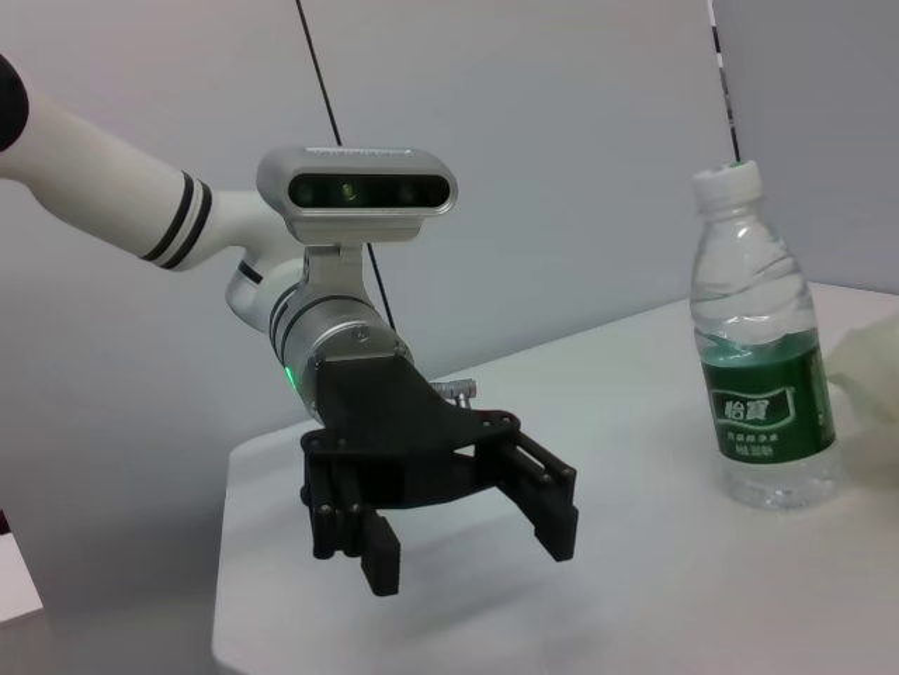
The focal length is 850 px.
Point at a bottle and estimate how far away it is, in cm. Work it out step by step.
Location: (760, 367)
Edge pixels: (723, 167), (791, 508)
Span in the image = √((791 − 723)² + (508 − 167)²) = 348 px
Real span ≈ 17.7 cm
Depth = focal length × real span / span in the image = 850 × 17.7 / 348 = 43.2 cm
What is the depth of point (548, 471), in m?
0.342
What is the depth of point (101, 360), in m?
0.816
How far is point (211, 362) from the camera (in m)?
0.837
